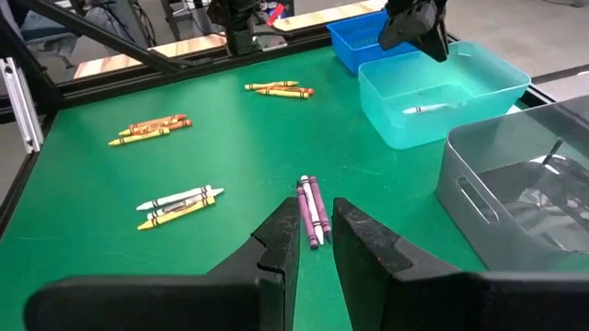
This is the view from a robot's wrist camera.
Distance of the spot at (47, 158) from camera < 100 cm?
Yes
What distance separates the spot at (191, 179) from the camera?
Roughly 39.5 cm
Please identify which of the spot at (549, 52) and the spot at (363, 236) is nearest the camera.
The spot at (363, 236)
